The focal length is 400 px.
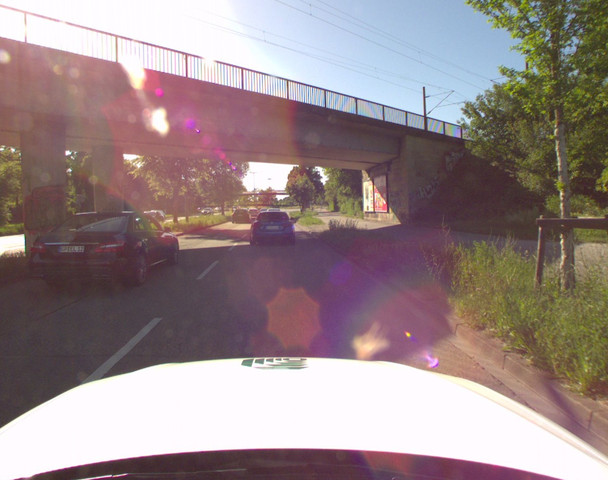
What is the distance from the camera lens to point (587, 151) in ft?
55.4

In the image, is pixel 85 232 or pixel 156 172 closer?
pixel 85 232

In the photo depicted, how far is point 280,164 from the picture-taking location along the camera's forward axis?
28.0 meters

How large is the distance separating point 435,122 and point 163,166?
66.2 feet

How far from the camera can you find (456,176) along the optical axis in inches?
1126

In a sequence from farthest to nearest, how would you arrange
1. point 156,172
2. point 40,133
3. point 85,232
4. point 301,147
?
point 156,172 → point 301,147 → point 40,133 → point 85,232

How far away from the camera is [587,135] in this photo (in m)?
16.6

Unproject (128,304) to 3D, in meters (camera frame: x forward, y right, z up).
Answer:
(6.27, -2.84, -1.02)

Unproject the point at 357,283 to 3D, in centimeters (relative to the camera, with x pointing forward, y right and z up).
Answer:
(809, 100, -82)

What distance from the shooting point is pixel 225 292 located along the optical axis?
725 cm

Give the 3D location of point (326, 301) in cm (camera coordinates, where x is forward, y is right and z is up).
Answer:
(662, 33, -97)

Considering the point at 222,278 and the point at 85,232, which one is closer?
the point at 85,232

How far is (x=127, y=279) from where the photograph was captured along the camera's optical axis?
7.12m

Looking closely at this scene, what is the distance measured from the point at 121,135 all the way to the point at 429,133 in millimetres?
18921

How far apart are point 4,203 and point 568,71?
47174mm

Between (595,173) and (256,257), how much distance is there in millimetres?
14433

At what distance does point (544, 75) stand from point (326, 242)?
1234 cm

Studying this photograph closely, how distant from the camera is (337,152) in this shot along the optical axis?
23.1 m

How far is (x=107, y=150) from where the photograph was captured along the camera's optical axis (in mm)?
17451

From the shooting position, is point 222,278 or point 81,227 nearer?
point 81,227

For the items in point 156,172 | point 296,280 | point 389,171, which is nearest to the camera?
point 296,280

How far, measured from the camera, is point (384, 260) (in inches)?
347

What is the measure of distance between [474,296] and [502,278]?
375 mm
